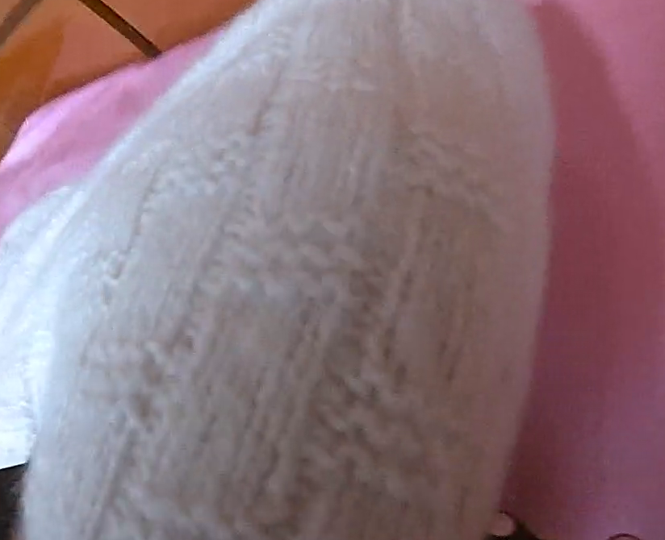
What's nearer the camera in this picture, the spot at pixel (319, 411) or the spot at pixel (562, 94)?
In the depth comparison of the spot at pixel (319, 411) and the spot at pixel (562, 94), the closer one is the spot at pixel (319, 411).
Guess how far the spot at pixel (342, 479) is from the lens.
The distance between the lens and the spot at pixel (342, 479) is 6.3 cm.
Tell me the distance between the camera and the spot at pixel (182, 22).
The spot at pixel (182, 22) is at a depth of 43.2 cm.
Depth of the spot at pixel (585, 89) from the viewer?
The camera is separated from the spot at pixel (585, 89) by 16.9 cm.
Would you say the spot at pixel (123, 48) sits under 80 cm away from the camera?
Yes.
